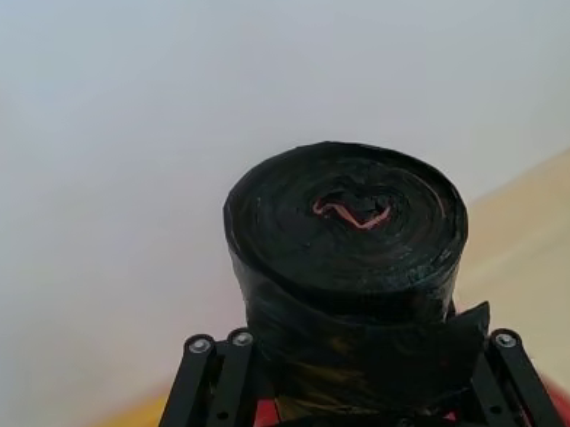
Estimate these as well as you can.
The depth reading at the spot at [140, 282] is 34 centimeters.
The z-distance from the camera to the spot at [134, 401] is 37 centimeters.
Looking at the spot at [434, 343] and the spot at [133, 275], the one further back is the spot at [133, 275].
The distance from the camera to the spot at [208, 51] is 31 centimeters.
